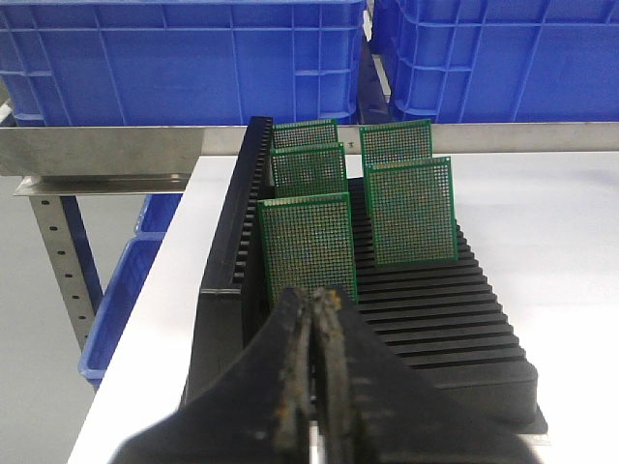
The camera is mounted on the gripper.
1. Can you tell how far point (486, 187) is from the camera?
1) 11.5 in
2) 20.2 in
2
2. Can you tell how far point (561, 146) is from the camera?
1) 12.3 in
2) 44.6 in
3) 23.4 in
3
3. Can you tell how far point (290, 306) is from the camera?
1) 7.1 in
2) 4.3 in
2
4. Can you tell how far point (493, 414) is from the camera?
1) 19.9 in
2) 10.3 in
2
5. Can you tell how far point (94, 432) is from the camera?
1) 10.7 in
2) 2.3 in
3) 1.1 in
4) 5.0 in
1
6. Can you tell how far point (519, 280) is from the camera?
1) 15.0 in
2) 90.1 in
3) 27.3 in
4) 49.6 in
1
